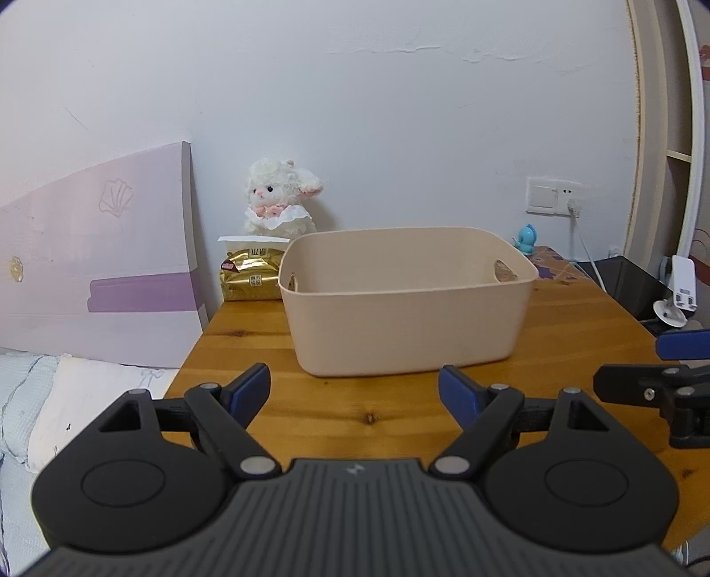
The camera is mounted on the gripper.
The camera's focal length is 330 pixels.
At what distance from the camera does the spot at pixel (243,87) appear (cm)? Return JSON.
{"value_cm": 59.2}
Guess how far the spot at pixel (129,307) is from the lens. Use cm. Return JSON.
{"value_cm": 69.7}
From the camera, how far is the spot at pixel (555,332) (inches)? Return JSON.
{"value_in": 17.0}
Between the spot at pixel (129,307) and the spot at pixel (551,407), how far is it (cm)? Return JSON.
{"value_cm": 88.2}
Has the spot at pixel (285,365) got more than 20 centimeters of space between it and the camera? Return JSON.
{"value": true}
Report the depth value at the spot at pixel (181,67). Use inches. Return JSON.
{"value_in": 21.8}
